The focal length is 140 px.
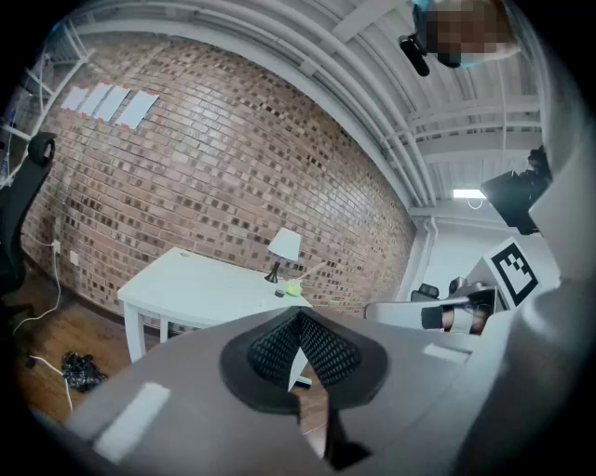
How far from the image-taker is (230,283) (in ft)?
2.051

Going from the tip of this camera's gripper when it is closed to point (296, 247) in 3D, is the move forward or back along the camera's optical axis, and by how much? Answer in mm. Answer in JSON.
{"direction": "forward", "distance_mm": 775}

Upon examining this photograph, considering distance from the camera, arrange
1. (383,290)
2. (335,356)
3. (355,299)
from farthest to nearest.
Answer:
(383,290), (355,299), (335,356)

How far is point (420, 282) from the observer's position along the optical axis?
2.185 meters

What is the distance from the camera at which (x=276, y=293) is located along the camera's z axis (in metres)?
0.695

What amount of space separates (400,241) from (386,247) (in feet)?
2.127

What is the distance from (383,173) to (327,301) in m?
1.876

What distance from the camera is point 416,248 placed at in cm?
265.6

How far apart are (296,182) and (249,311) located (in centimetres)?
95.5

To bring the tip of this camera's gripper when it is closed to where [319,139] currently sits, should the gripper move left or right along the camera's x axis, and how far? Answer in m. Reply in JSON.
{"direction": "right", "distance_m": 0.201}

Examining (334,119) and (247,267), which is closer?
(247,267)

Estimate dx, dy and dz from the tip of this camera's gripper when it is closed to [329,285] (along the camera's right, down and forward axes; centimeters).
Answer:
(33.1, 46.4, 131.0)

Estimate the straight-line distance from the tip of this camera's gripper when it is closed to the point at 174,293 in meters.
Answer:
0.482

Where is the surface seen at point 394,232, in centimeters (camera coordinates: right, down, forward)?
(162.6, -7.2, 207.7)

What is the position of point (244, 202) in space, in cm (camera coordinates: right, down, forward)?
(-35.6, -23.8, 90.2)

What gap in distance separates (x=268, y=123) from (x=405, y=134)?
1.471 m

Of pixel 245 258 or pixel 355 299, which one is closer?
pixel 245 258

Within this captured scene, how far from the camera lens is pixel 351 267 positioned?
1567 millimetres

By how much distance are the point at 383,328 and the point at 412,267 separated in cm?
364.0

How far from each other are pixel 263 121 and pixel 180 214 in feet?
2.884

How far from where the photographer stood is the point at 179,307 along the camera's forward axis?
306 mm

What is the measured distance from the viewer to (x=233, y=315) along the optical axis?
402 mm

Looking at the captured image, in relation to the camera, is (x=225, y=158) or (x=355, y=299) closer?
(x=225, y=158)

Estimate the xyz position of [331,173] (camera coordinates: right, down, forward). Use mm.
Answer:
(331, -609, 1247)

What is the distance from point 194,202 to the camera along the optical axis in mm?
742

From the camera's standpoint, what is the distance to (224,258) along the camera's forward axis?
884mm

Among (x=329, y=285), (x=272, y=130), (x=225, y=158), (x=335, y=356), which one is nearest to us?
(x=335, y=356)
